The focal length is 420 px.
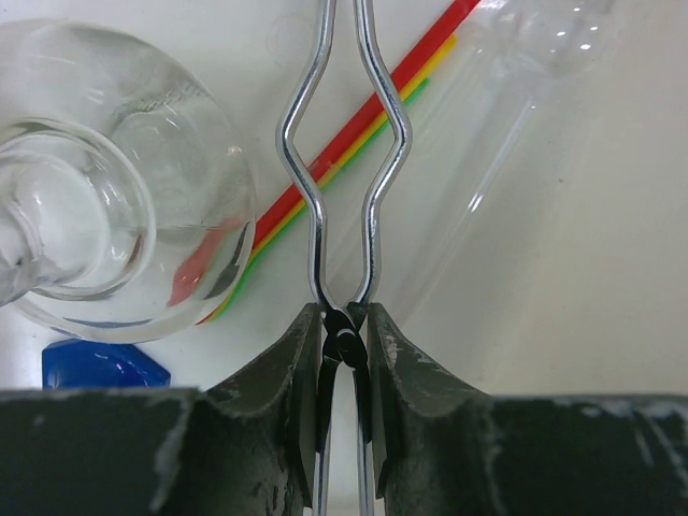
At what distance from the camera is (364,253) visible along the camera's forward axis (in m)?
0.141

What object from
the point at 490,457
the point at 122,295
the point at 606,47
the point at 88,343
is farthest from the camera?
the point at 88,343

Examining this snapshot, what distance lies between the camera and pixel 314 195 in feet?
0.445

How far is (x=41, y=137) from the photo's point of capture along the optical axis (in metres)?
0.082

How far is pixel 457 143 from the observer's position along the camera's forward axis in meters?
0.134

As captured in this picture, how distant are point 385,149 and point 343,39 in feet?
0.115

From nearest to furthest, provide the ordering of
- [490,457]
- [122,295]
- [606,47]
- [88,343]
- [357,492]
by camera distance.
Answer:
[490,457], [122,295], [606,47], [88,343], [357,492]

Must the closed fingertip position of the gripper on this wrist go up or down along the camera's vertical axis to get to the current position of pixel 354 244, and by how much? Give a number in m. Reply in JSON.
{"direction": "up", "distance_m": 0.024}

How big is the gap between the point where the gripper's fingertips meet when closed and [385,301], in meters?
0.017

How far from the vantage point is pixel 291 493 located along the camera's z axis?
0.069m

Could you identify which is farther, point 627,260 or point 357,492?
point 357,492

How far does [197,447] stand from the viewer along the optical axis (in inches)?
1.27

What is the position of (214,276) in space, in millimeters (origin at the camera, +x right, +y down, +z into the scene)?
(-38, 6, 118)

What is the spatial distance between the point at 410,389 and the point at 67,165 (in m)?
0.078

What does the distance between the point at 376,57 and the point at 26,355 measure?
18.0 cm

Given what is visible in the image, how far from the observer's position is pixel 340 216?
14.4 centimetres

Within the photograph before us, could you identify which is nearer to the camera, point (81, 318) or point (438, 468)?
point (438, 468)

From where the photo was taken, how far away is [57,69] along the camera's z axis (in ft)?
0.294

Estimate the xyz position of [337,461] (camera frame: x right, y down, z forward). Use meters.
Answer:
(-0.006, 0.090, 0.183)

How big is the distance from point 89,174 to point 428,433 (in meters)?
0.079

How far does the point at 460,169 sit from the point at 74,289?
11.2cm

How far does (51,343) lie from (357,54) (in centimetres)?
16.4

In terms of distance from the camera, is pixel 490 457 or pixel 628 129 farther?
pixel 628 129

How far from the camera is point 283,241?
0.148m

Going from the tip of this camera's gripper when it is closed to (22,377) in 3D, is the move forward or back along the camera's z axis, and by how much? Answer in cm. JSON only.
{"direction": "forward", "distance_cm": 2.6}

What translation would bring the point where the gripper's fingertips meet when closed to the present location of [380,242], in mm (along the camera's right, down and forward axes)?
(13, -24, -3)

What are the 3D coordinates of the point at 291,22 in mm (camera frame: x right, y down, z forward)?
(-17, -70, 124)
